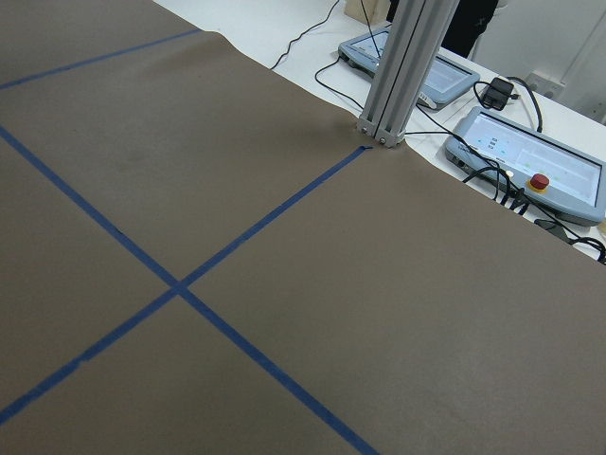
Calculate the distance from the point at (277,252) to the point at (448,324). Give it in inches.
About 7.6 in
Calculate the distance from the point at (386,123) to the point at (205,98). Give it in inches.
About 10.6 in
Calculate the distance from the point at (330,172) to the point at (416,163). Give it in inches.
About 5.4 in
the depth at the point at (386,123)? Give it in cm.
About 62.5 cm
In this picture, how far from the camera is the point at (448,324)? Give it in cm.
About 45.1 cm
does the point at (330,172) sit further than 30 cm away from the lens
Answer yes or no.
Yes
